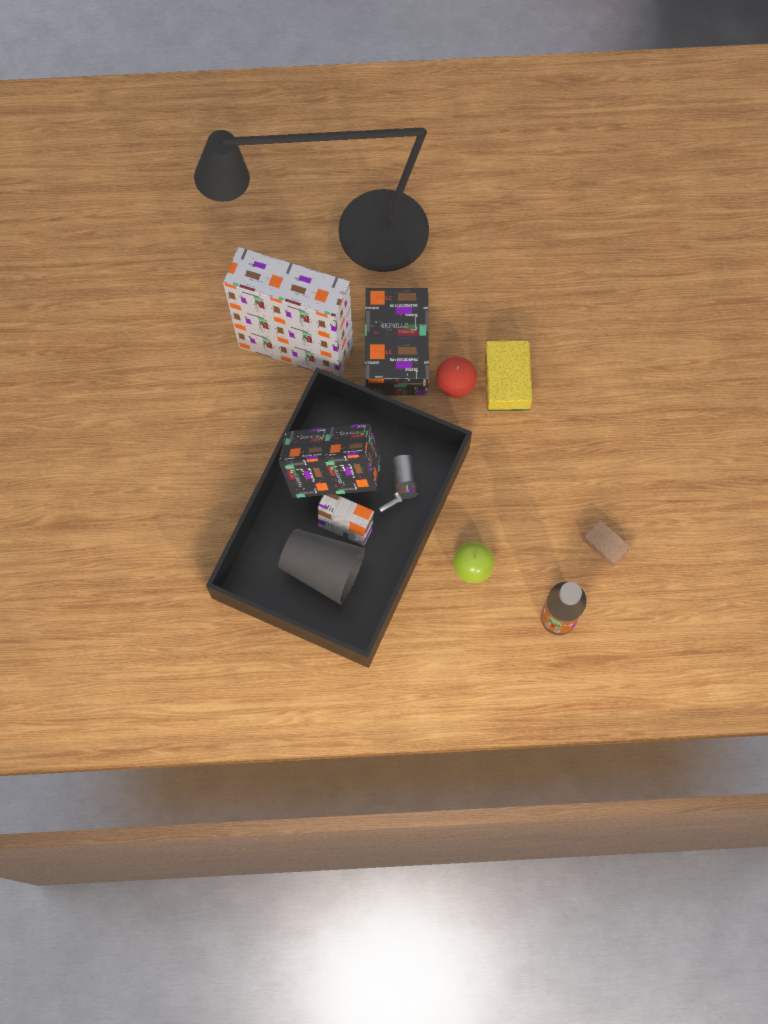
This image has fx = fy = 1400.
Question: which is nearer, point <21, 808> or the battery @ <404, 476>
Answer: The battery @ <404, 476>.

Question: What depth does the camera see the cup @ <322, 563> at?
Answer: 2.04 m.

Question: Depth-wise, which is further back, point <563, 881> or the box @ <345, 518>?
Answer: Point <563, 881>.

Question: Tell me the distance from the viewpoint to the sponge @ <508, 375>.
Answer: 2.18 m.

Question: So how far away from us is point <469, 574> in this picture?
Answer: 2.07 m.

